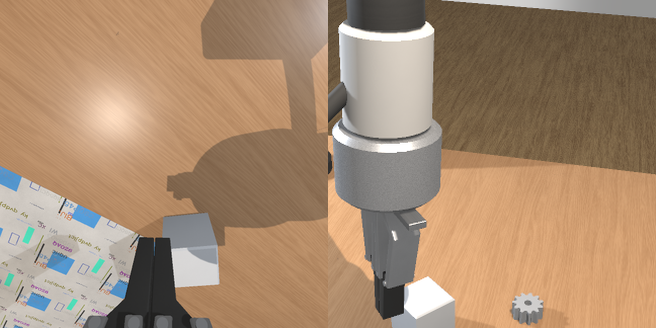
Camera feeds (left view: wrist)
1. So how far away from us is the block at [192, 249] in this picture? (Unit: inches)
5.9 inches
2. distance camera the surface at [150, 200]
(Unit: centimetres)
18.6 centimetres
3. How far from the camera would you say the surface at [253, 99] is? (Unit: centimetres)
14.9 centimetres
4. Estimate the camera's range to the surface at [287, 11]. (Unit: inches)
5.0 inches
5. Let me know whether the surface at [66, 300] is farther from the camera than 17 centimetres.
yes
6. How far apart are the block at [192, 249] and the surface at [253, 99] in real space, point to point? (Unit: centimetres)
12.7 centimetres
